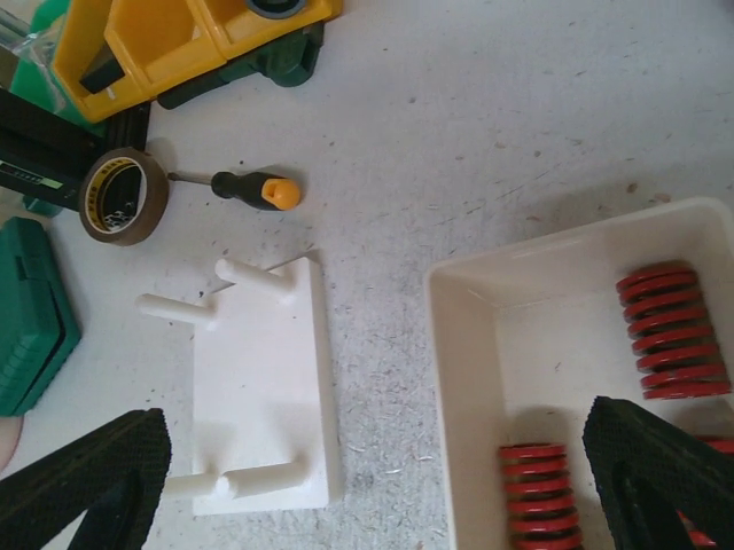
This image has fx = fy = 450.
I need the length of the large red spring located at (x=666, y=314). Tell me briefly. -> 5.3 cm end to end.
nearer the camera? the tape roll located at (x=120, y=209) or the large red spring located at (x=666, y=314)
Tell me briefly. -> That would be the large red spring.
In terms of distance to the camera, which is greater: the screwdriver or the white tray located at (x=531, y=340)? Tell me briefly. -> I think the screwdriver.
